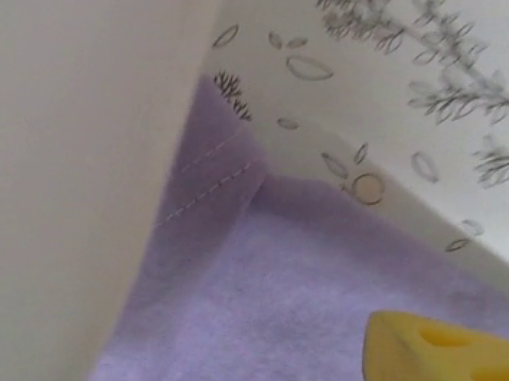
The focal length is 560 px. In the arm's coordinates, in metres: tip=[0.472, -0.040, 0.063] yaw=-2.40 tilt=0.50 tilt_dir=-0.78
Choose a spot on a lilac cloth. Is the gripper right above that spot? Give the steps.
Lilac cloth: at (228, 374)
Spot straight below the gripper: (197, 283)
Gap right in the image ≈ 0.007 m
Gap up in the image ≈ -0.022 m
Image right, in the arm's axes = (cos(yaw), sin(yaw)) = (cos(-2.40), sin(-2.40)) = (-0.737, -0.675)
Image up, in the arm's axes = (-sin(yaw), cos(yaw)) = (0.675, -0.737)
Move = gap right * image right + gap up * image up = 0.007 * (-0.737, -0.675) + (-0.022) * (0.675, -0.737) = (-0.020, 0.011) m
Goal = tip + move = (0.472, -0.040) + (-0.020, 0.011) = (0.452, -0.029) m
Length of the move = sqrt((-0.020)^2 + 0.011^2) = 0.023 m
Lined up (within 0.02 m)? 0.023 >= 0.02, so no
